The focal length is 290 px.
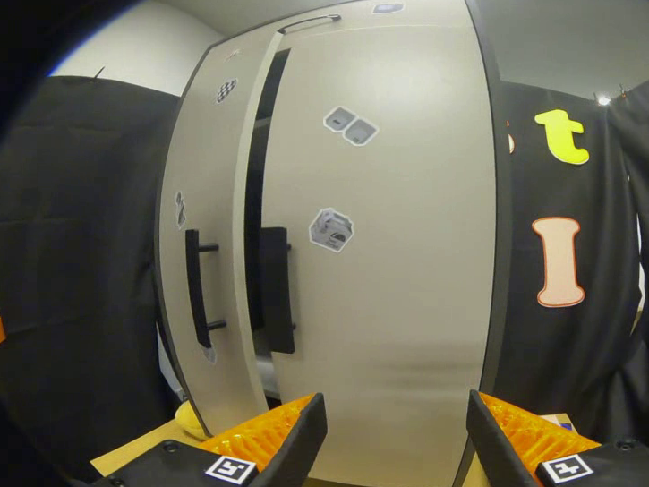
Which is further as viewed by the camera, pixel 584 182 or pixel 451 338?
pixel 584 182

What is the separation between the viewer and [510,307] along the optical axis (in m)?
0.69

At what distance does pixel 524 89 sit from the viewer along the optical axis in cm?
77.2

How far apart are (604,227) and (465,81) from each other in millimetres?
825

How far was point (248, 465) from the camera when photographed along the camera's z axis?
0.206ft

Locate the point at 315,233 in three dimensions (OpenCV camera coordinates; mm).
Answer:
(-9, -12, 290)

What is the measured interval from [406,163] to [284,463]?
0.903ft

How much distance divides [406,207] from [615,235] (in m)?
0.88

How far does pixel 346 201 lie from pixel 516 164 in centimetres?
77.5

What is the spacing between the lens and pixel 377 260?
0.27 metres

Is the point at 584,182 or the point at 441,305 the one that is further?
the point at 584,182

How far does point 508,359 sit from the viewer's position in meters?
0.66

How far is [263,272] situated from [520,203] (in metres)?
0.81

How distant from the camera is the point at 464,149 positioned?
0.791 ft

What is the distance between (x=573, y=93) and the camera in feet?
2.32

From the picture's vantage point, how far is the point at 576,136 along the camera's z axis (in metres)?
0.66

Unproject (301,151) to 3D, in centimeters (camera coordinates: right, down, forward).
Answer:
(-2.9, -11.1, 29.4)

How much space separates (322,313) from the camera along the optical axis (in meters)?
0.29

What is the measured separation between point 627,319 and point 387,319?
92.1 centimetres

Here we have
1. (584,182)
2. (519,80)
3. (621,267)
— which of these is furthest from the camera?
(519,80)

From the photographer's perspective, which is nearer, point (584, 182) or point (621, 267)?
point (621, 267)

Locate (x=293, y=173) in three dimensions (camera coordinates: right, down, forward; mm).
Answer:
(-36, -84, 296)

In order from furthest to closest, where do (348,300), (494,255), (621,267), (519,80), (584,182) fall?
(519,80), (584,182), (621,267), (348,300), (494,255)
